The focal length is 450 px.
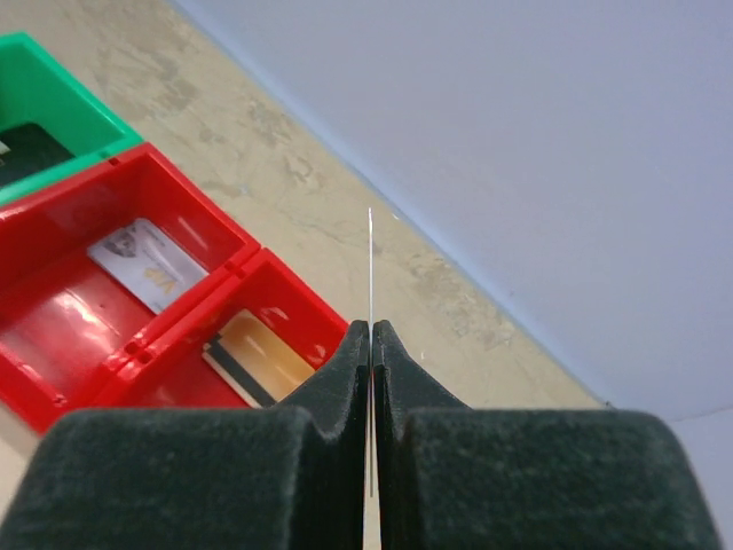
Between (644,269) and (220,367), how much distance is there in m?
0.453

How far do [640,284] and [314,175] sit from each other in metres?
0.396

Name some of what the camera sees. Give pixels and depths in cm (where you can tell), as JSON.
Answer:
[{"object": "gold card", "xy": [258, 355], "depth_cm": 38.3}, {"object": "thin card", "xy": [370, 264]}]

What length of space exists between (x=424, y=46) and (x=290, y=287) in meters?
0.303

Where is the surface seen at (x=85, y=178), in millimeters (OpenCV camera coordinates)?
(-196, -70, 302)

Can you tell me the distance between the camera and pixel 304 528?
38mm

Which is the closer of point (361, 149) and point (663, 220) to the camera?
point (663, 220)

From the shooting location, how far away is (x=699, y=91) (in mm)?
383

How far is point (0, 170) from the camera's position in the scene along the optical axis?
34.4 cm

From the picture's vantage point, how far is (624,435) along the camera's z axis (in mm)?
33

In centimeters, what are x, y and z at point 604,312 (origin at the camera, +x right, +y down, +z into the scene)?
(28.3, 3.8, 55.0)

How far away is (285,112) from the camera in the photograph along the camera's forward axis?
563 millimetres

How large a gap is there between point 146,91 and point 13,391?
1.088 ft

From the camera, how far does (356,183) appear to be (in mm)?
565

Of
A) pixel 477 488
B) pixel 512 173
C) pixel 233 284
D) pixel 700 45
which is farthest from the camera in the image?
pixel 512 173

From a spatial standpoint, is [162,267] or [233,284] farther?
[162,267]

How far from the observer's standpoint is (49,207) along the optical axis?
0.955 feet

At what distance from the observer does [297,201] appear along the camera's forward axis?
0.501 metres
